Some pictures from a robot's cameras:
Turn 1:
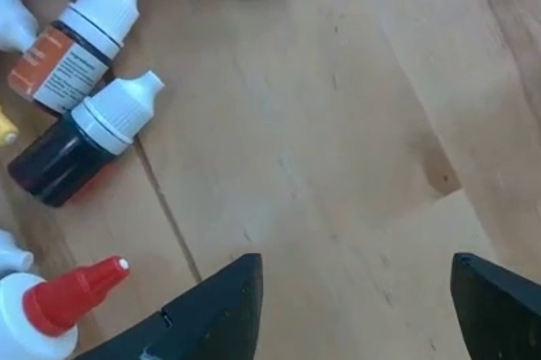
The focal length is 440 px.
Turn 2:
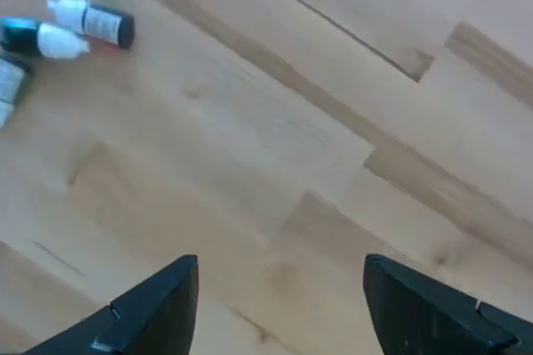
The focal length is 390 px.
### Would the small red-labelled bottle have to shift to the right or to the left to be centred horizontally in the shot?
right

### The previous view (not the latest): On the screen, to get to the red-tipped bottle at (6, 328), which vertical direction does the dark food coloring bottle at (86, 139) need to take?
down

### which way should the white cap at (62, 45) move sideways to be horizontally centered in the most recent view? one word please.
right

